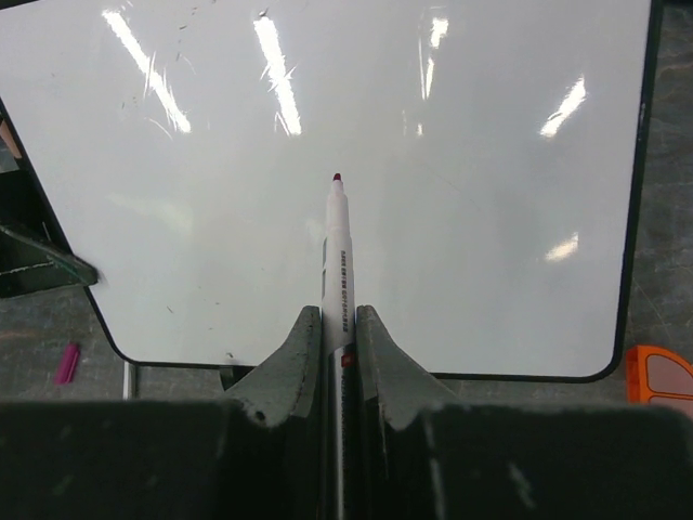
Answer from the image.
Comparing the surface at (263, 394) with the surface at (575, 210), the object at greater depth is the surface at (575, 210).
Seen from the camera, the surface at (679, 485) lies at a depth of 3 centimeters.
Between the surface at (407, 26) and the surface at (392, 171), the more distant from the lens is the surface at (392, 171).
